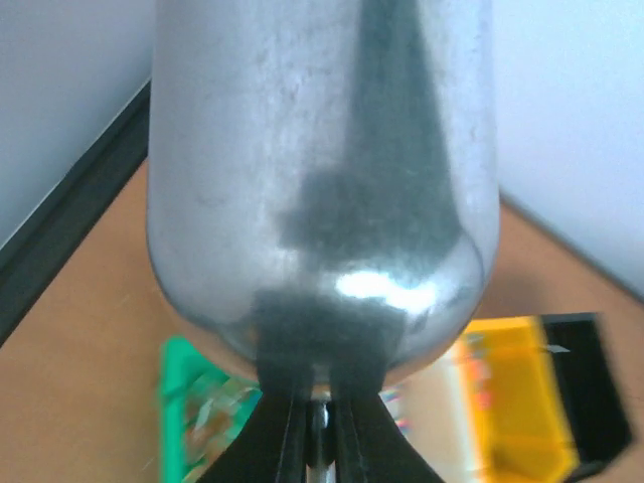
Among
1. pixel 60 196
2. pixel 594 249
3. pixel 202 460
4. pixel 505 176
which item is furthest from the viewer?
pixel 594 249

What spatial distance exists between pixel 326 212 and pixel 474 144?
0.106ft

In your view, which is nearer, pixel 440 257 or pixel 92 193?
pixel 440 257

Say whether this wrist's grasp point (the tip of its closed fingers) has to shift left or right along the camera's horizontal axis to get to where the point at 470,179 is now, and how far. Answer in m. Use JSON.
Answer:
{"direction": "right", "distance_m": 0.028}

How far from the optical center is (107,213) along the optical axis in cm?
33.3

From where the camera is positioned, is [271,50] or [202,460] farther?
[202,460]

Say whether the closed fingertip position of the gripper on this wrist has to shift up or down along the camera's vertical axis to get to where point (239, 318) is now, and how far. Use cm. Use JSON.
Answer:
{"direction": "up", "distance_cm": 2.1}

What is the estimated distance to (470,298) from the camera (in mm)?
76

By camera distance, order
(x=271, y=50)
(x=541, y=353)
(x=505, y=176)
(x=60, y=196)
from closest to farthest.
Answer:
(x=271, y=50) < (x=60, y=196) < (x=541, y=353) < (x=505, y=176)

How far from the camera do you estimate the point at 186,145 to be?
0.072 metres

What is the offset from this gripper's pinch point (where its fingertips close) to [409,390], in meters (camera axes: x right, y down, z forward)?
(0.084, 0.103, 0.272)

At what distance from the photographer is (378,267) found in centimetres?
6.8

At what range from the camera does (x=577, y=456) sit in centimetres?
44.7

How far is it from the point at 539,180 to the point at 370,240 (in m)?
0.593

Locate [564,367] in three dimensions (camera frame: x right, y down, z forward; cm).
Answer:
(30.4, 15.3, 48.2)

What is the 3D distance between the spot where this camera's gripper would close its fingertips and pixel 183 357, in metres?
0.248

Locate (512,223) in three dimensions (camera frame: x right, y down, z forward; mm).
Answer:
(296, -30, 596)

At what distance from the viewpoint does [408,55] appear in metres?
0.069

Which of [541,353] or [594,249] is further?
[594,249]

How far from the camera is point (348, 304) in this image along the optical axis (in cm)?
6.7

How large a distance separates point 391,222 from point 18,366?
31.5 centimetres

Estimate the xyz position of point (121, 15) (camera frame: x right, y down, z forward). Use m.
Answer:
(-0.165, -0.191, 0.325)

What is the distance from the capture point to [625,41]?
39.2 cm

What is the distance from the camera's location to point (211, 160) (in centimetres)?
7.0

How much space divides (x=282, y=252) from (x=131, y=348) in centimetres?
29.2

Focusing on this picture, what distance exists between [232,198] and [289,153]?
0.041ft

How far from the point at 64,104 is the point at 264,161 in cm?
33.1
